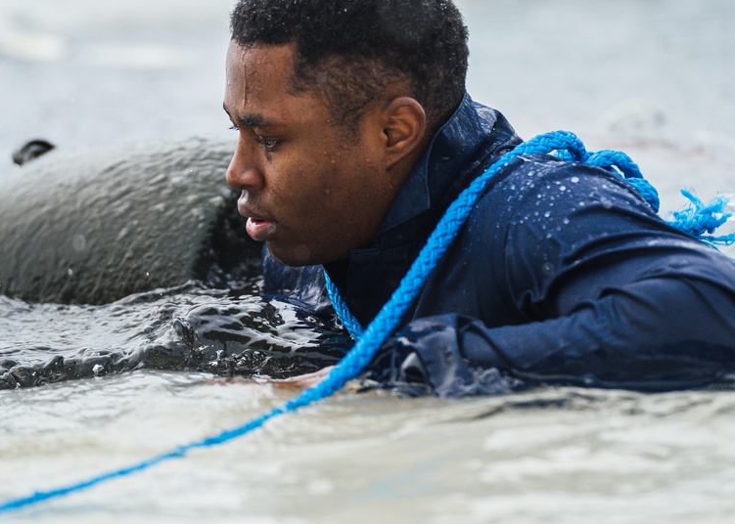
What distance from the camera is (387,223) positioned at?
214 inches

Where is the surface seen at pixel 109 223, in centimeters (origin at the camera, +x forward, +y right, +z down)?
(832, -91, -14)

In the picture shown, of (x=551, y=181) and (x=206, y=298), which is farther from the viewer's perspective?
(x=206, y=298)

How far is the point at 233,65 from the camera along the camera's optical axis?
5360mm

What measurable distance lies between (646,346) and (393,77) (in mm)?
1106

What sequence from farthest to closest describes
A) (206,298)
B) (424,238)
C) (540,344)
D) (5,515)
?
(206,298)
(424,238)
(540,344)
(5,515)

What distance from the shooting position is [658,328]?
447 cm

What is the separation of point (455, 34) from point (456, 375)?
115 cm

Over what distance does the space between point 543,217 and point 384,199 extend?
0.61m

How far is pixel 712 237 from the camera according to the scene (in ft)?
19.0

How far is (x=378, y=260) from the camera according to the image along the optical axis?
219 inches

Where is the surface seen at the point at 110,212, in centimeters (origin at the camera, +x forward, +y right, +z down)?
(837, -92, -18)

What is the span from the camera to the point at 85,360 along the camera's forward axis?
20.7ft

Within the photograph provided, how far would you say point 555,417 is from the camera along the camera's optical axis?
442 centimetres

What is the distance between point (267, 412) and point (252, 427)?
32 centimetres

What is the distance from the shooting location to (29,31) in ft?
102

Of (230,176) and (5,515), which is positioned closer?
(5,515)

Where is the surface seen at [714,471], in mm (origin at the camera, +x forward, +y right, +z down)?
(3861, 569, 344)

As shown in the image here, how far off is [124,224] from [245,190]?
9.40ft

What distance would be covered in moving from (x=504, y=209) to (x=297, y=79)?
547 millimetres

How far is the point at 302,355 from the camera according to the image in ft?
20.4

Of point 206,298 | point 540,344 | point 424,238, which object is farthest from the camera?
point 206,298

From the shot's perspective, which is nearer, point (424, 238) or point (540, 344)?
point (540, 344)
